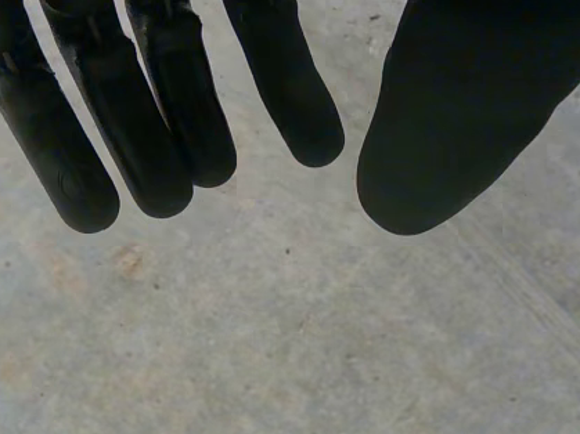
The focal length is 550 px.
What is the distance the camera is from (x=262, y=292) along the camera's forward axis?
49.0cm

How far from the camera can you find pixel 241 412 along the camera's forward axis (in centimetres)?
47.5

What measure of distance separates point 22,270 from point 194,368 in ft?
0.598

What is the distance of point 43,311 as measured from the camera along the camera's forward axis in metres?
0.474

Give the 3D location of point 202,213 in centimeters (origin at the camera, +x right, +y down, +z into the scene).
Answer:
(-8.1, -0.3, 49.6)

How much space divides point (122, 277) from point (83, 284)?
36 mm

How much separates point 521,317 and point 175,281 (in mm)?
311

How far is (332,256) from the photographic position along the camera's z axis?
498 mm

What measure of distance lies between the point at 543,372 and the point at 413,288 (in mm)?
135

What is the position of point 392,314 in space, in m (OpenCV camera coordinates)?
(0.091, 0.088, 0.495)

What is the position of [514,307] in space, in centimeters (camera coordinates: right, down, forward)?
(19.9, 8.1, 50.3)

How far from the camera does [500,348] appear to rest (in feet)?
1.631

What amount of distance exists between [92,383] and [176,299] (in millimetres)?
107

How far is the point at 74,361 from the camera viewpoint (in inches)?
18.52

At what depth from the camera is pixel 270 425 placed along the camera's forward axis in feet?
1.559

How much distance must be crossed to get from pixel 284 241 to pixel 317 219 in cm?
3.7

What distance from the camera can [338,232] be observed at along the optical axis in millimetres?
501

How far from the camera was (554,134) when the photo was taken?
0.526 m
